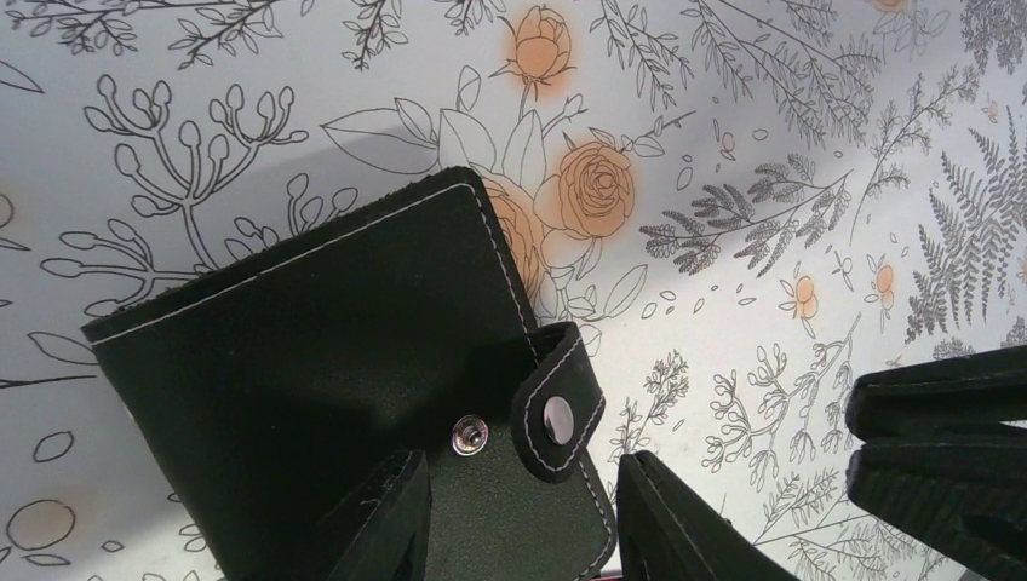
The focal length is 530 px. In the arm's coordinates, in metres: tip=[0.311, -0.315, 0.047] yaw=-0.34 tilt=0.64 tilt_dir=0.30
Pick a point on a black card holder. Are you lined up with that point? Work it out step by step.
Black card holder: pixel (308, 363)
Where the gripper would land if lowered straight down: (477, 444)
Gap right in the picture: about -0.033 m
Gap up in the picture: about 0.022 m
Picture right, in the arm's axes = (cos(yaw), sin(yaw)) = (cos(-0.34), sin(-0.34)) = (0.943, -0.333)
Picture up, in the arm's axes = (-sin(yaw), cos(yaw)) = (0.333, 0.943)
Move = gap right * picture right + gap up * picture up = -0.033 * (0.943, -0.333) + 0.022 * (0.333, 0.943) = (-0.024, 0.032) m
Target = tip + move = (0.311, -0.315) + (-0.024, 0.032) = (0.287, -0.283) m
Length of the move = sqrt((-0.024)^2 + 0.032^2) = 0.040 m
Lined up (within 0.02 m)? 0.040 >= 0.02, so no
